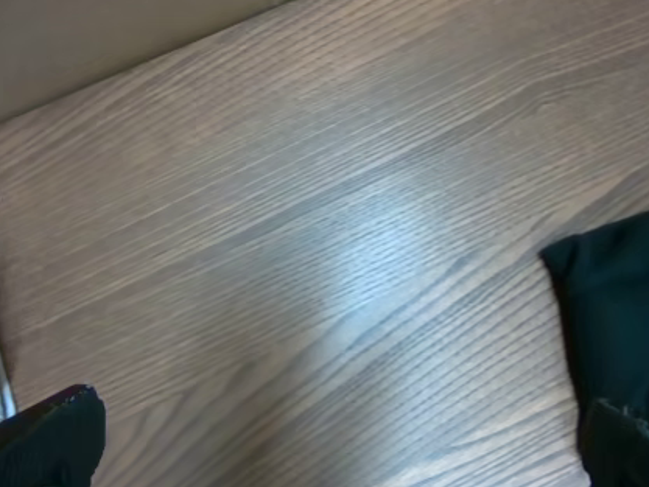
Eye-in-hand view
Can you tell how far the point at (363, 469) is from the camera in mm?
367
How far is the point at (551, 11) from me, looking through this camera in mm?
423
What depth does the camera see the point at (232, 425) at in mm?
373
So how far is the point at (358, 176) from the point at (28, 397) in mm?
295
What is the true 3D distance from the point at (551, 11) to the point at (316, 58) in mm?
208
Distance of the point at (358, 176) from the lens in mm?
402
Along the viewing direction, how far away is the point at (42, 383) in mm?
380
